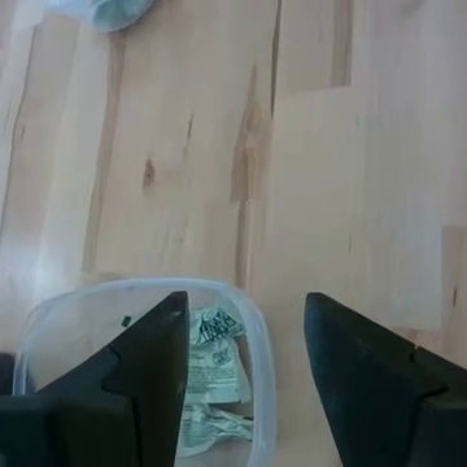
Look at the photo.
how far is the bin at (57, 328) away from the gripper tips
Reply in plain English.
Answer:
I'd put it at 216 millimetres.
